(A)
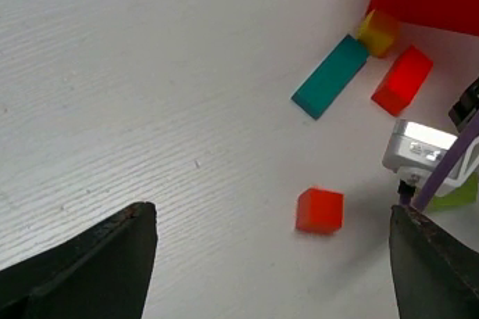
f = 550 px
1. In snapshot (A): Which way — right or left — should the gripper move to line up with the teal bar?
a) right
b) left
a)
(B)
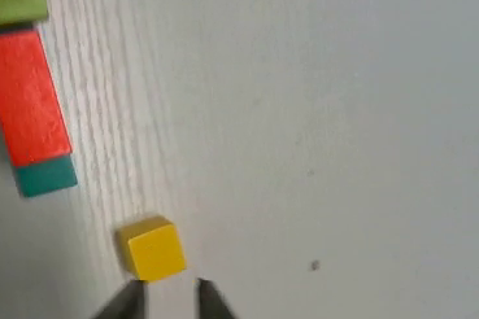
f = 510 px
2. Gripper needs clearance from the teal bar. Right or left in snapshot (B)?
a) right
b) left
a)
